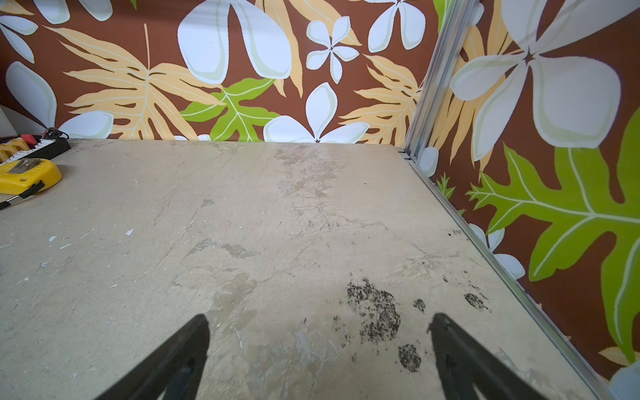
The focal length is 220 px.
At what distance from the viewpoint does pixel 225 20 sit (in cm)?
36.3

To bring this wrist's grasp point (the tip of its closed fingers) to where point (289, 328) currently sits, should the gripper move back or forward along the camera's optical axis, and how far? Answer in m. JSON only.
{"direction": "forward", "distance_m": 0.098}

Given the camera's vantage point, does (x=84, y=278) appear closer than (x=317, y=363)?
No

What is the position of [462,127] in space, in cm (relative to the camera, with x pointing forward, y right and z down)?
(40.3, 25.6, -12.0)

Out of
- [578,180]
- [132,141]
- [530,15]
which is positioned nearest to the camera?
[578,180]

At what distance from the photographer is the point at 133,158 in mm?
367

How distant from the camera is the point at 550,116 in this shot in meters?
0.27

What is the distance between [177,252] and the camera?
240mm

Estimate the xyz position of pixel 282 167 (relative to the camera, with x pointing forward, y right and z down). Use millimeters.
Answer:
(385, -63, -51)

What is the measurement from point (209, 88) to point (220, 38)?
82 millimetres

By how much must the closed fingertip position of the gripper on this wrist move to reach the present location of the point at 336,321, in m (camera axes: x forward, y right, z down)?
(0.106, 0.017, 0.052)

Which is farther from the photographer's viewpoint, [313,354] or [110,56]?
[110,56]

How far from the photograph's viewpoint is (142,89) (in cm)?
40.4

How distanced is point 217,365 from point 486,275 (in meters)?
0.28

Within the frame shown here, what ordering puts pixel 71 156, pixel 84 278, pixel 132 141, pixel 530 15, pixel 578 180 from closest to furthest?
pixel 84 278 < pixel 578 180 < pixel 530 15 < pixel 71 156 < pixel 132 141

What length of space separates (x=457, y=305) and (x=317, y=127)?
384 mm

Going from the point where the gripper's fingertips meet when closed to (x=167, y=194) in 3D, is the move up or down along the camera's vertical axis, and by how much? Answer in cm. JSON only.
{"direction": "up", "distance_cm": 5.6}

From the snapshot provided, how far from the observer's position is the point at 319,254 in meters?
0.26

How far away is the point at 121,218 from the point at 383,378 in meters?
0.32

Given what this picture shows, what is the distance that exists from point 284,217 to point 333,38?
0.31 meters

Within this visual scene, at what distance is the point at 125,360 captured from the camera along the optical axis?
6.52 inches

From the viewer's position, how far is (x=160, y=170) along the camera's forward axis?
34.8 centimetres

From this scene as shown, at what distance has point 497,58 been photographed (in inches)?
13.14

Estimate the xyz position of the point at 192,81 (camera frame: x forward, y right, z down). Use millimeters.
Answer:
(407, -229, -198)

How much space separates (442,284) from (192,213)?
0.30 meters

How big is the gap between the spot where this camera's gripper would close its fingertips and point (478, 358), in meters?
0.06

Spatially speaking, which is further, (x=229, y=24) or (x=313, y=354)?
(x=229, y=24)
